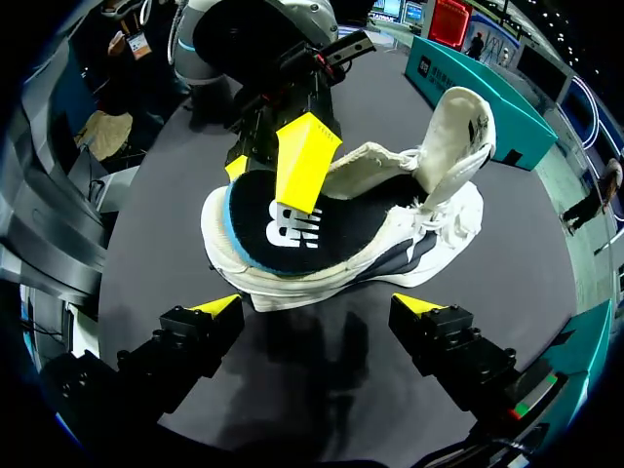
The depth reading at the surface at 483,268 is 7.9 in.
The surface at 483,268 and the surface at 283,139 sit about 10.9 in from each other.
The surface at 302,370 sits 6.2 in from the camera.
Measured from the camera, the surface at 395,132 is 12.2 in away.
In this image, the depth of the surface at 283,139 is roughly 3.7 in.
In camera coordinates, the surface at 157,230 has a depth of 8.6 in.
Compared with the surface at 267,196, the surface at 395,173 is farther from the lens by 2.2 in.
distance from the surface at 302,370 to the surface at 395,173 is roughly 7.5 in
